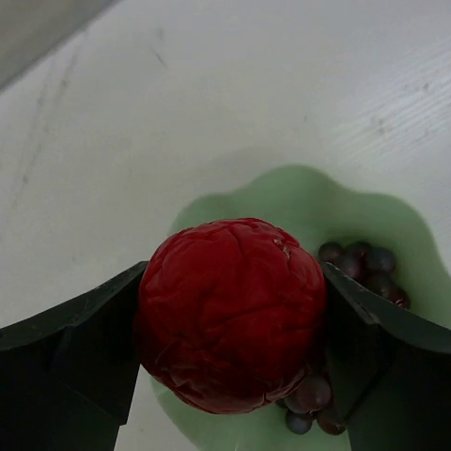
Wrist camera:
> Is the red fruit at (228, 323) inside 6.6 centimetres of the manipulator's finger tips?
Yes.
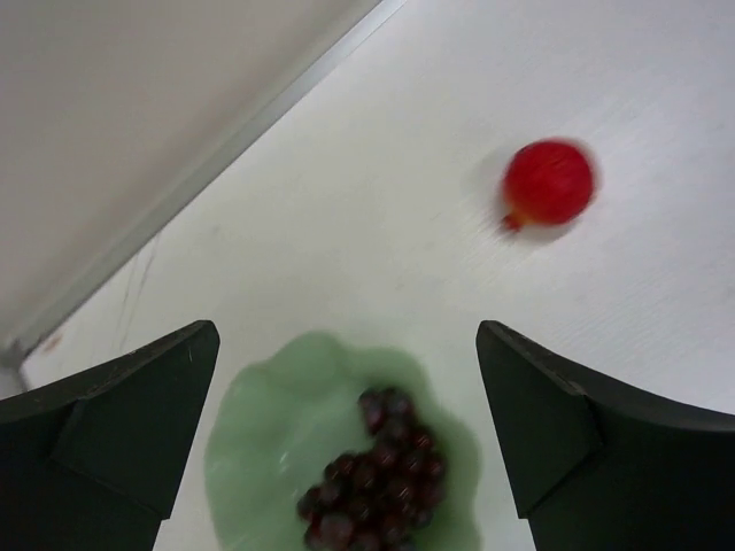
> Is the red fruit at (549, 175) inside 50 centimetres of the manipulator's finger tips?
Yes.
